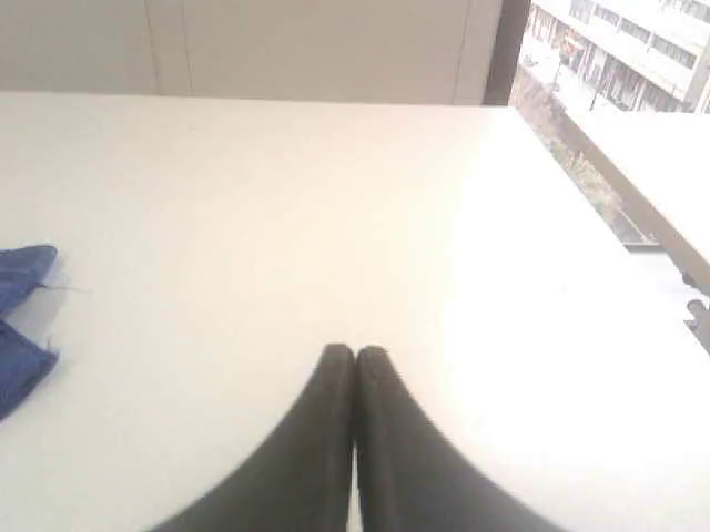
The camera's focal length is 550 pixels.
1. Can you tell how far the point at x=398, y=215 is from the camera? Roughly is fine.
48 cm
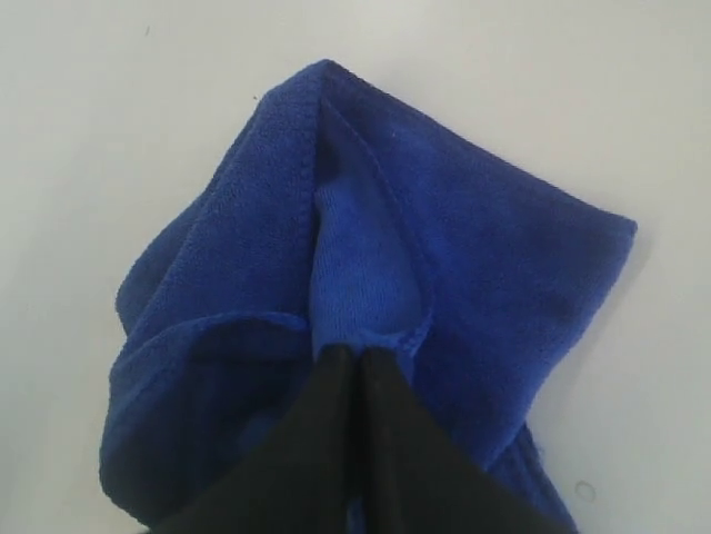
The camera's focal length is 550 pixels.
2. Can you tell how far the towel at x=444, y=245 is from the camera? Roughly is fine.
20 cm
